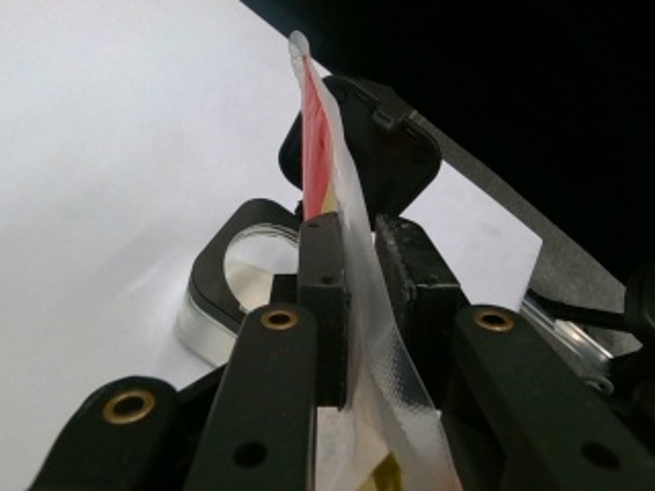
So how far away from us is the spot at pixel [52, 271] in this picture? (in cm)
26.4
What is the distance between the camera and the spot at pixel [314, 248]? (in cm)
9.6
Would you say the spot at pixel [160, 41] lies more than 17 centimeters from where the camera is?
Yes.
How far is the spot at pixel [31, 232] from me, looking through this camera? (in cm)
26.9
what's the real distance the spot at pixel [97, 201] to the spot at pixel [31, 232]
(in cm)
4.4
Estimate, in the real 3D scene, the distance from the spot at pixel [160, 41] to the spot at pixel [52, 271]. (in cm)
23.1
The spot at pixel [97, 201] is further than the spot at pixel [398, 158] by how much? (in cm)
8.1
